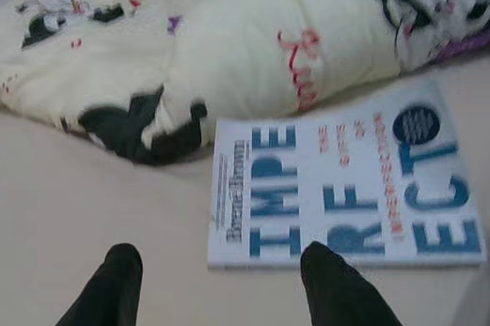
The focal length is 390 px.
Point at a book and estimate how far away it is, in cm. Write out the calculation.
Position in the image: (343, 195)
Edge pixels: (213, 170), (466, 168)
Size in pixels = √((466 - 213)² + (170 - 168)²) = 253 px
Physical size ≈ 19.5 cm
Depth = focal length × physical size / size in pixels = 390 × 19.5 / 253 = 30.1 cm
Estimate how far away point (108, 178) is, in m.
0.42
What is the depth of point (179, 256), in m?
0.33
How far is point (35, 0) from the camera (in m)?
0.73
